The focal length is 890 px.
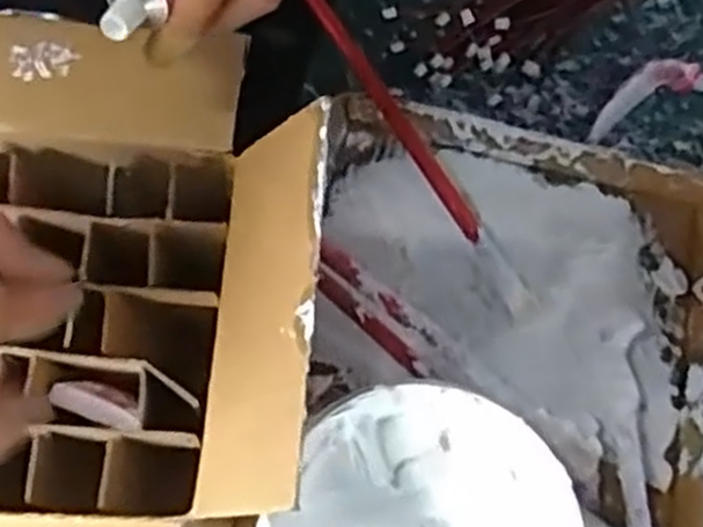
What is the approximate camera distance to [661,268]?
53.1 centimetres

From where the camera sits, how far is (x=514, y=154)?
1.769ft

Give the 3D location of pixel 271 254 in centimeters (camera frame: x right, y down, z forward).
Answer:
(-2.9, -0.4, 32.5)

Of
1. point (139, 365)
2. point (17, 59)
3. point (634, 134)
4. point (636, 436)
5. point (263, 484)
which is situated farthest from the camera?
point (634, 134)

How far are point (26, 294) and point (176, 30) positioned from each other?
0.374 feet

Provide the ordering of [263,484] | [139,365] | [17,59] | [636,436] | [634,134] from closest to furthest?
[263,484] → [139,365] → [17,59] → [636,436] → [634,134]

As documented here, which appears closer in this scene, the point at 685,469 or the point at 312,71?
the point at 685,469

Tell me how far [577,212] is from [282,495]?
321 mm

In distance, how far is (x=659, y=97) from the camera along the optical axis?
575 millimetres

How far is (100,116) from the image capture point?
0.397 m

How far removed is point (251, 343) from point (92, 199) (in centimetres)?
12.0

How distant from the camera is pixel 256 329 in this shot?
0.320 m

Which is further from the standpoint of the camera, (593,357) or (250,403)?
(593,357)

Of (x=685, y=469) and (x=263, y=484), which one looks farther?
(x=685, y=469)

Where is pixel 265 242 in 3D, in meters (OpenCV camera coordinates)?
(-0.032, -0.008, 0.334)

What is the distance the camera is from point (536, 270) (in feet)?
1.711

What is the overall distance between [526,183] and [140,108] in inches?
9.87

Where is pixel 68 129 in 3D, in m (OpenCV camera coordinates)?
(-0.125, -0.060, 0.393)

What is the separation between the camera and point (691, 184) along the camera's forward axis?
51.8 centimetres

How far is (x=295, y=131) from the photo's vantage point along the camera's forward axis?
33.0 centimetres

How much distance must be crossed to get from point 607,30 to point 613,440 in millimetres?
278

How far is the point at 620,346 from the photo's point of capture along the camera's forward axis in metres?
0.496

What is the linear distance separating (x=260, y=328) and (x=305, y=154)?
2.51 inches
